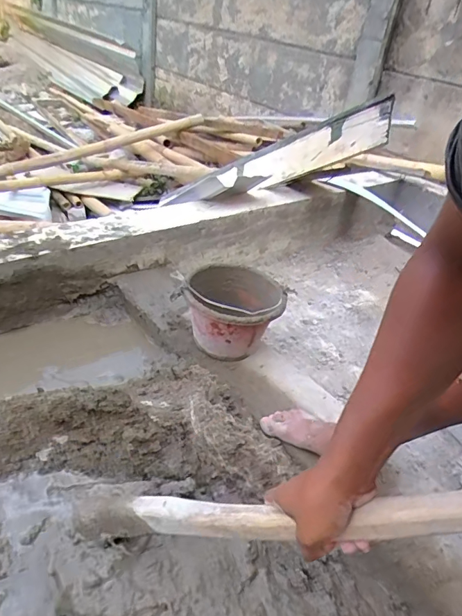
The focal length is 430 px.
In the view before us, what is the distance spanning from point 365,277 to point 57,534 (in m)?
1.421

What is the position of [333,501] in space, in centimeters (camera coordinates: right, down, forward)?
(9.3, 17.6, 39.3)

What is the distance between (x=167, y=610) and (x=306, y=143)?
5.058 ft

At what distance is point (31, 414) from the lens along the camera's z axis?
822mm

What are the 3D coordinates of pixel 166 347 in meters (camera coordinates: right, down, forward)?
(-0.166, 0.100, 1.111)

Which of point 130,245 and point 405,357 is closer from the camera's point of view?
point 405,357

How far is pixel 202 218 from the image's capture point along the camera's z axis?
144.2 cm

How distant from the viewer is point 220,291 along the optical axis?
112.6cm

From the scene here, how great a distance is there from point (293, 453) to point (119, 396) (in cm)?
35.8

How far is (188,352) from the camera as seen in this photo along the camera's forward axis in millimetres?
1061

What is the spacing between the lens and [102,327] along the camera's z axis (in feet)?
4.012

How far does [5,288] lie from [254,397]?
0.670 meters

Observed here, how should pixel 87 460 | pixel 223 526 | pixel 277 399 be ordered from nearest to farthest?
pixel 223 526 → pixel 87 460 → pixel 277 399

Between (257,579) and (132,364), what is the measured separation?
0.620 m

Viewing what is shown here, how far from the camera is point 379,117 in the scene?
139.4 centimetres

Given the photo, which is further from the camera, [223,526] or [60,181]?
[60,181]

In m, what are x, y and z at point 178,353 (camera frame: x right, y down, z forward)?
(-0.131, 0.114, 1.089)

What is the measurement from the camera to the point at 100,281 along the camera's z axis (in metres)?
1.244

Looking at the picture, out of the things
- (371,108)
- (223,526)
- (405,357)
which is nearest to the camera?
(405,357)

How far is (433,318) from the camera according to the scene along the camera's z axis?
383 mm

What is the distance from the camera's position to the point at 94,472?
826 mm

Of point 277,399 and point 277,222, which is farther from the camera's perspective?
point 277,222

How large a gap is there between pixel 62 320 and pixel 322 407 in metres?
0.726
